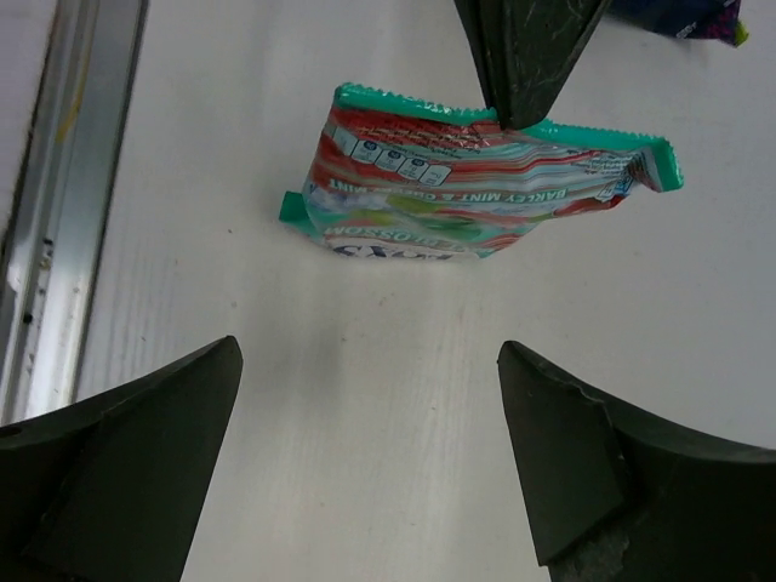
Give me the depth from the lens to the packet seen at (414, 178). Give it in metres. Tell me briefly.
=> Looks like 0.17 metres.
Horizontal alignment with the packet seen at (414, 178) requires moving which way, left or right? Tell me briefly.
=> Hmm, right.
